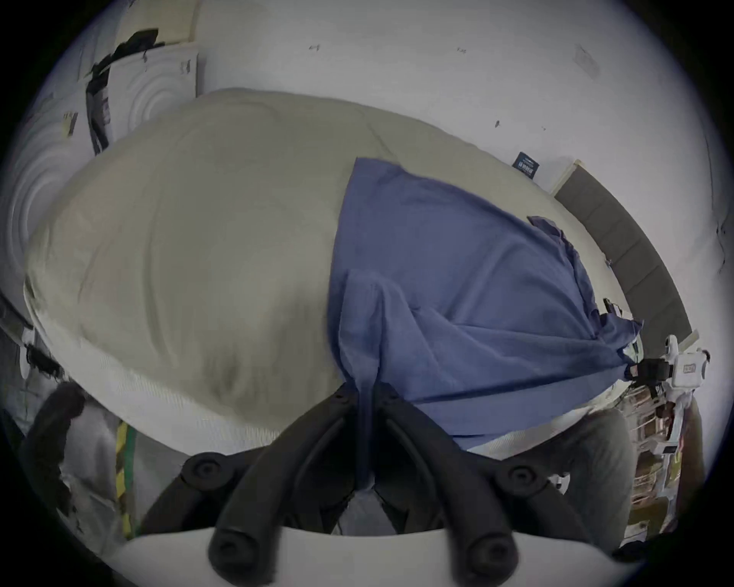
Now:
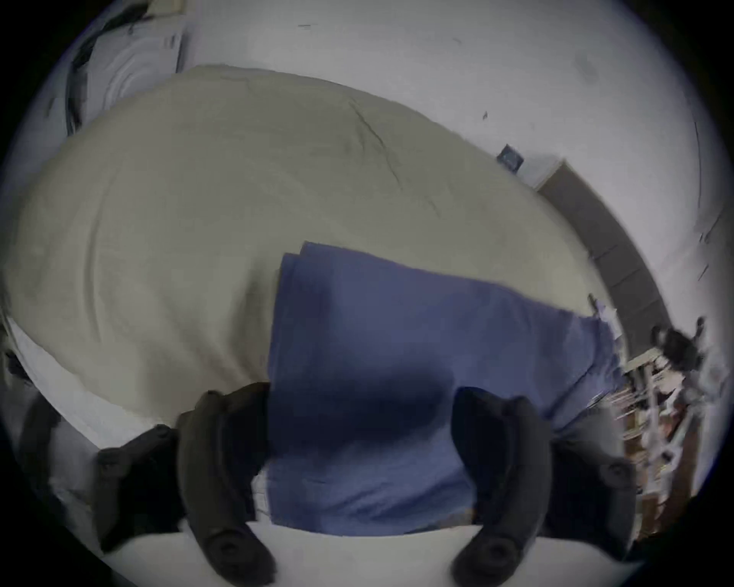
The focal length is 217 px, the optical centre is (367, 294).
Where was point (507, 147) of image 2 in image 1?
[521, 154]
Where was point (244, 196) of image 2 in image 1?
[285, 215]
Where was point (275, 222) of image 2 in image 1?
[313, 237]
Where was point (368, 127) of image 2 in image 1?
[385, 147]
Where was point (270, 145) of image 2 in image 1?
[302, 169]
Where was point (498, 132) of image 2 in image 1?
[511, 139]
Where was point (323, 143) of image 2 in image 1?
[347, 166]
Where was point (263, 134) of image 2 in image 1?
[294, 159]
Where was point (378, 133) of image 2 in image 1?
[395, 153]
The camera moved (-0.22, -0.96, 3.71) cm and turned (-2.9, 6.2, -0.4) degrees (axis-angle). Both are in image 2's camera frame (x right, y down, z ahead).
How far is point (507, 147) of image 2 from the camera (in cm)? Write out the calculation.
In image 1: (521, 154)
Lens distortion: too large to triangulate
Depth by eye ≈ 88.3 cm
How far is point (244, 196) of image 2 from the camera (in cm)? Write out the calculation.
In image 1: (285, 215)
Lens distortion: too large to triangulate
Depth by eye ≈ 14.1 cm
